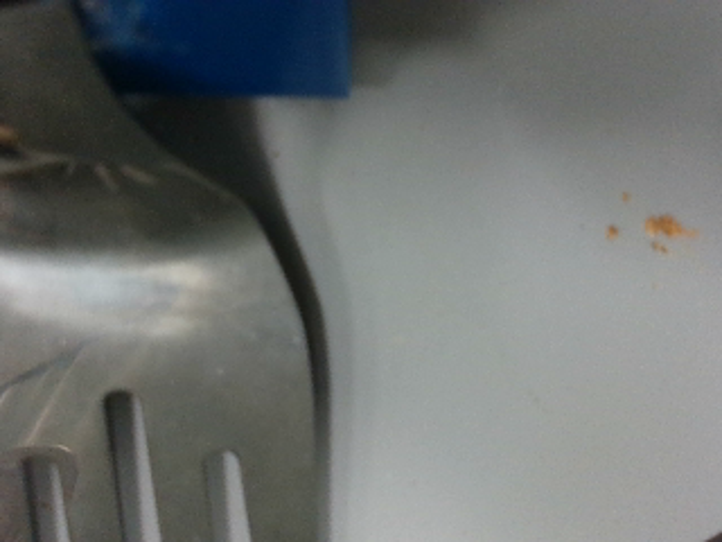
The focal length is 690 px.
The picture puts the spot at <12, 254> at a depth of 7 cm.
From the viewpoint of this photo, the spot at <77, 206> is 7 cm away.
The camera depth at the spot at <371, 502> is 9 cm.
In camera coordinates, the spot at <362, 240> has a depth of 8 cm.
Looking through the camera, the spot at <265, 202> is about 8 cm away.
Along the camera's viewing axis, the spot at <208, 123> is 7 cm out.
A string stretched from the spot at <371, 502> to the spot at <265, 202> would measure 4 cm.
